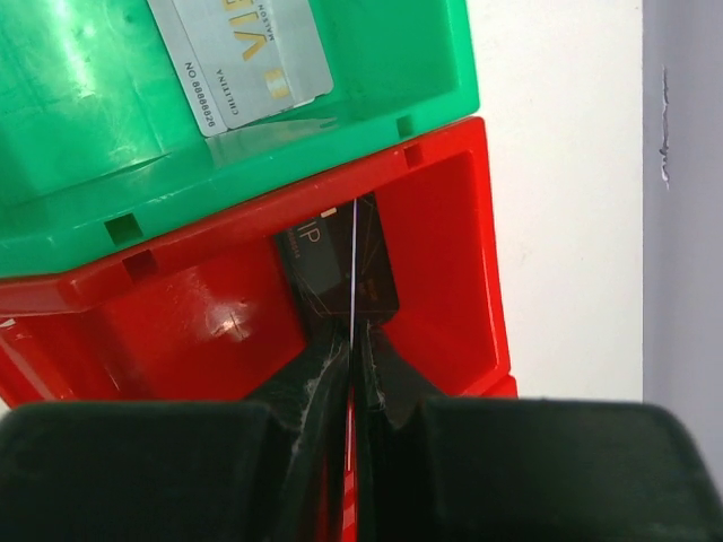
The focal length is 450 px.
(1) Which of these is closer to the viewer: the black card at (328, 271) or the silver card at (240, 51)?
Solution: The silver card is nearer.
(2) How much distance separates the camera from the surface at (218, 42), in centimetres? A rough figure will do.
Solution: It's 17 cm away.
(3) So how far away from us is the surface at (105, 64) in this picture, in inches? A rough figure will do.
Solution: Roughly 6 in.
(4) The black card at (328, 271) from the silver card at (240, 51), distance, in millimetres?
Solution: The distance is about 105 mm.
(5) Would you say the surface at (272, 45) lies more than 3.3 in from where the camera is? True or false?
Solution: true
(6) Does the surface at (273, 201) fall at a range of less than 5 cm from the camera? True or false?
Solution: false
